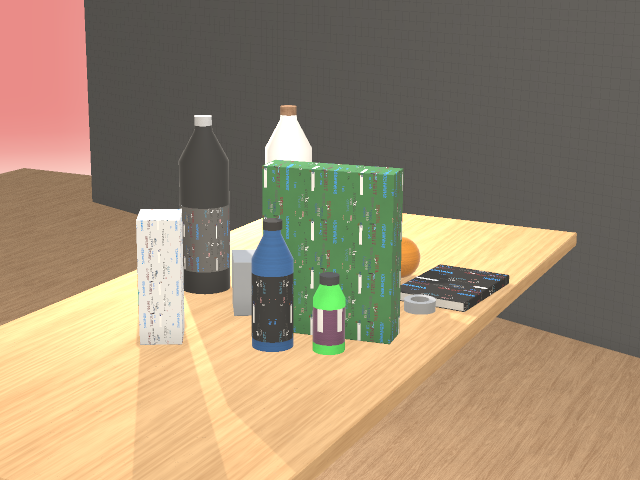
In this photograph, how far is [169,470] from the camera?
1335 mm

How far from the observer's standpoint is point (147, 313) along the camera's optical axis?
174.7 cm

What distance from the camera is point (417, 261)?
6.923 feet

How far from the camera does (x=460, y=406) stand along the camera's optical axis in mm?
3854

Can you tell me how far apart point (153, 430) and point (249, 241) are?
98.0 cm

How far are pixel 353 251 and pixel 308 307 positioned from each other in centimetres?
12.2

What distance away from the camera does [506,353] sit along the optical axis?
4.369 m

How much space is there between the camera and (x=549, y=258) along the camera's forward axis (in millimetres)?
2298

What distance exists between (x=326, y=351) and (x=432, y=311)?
27.7cm

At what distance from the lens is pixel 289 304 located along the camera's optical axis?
1.729 meters

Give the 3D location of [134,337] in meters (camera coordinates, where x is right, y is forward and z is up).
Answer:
(-0.292, 1.793, -0.153)

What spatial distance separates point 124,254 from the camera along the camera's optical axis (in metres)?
5.750

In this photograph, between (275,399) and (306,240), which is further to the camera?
(306,240)

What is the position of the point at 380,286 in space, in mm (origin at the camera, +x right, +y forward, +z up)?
(93, 1753, -71)

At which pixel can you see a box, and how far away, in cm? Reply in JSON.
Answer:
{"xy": [341, 239], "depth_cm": 175.6}

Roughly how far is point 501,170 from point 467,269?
2.590 meters

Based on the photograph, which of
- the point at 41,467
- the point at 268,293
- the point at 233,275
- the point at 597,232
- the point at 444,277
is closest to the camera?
the point at 41,467

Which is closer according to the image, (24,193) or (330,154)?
(330,154)
